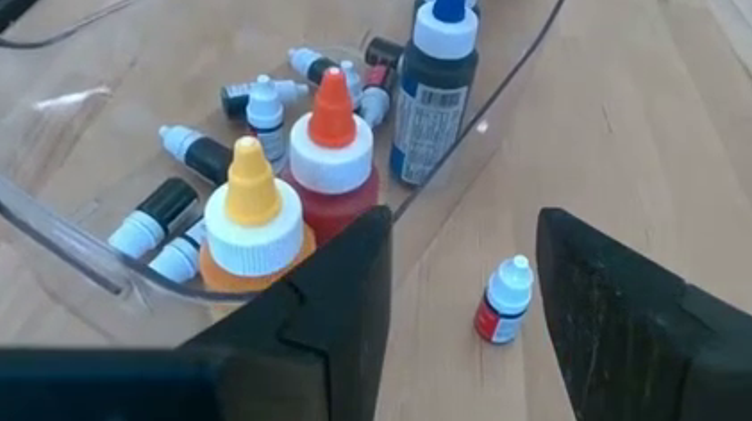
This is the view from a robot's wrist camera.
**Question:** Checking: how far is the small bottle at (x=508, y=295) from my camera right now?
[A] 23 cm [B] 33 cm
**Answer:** [A] 23 cm

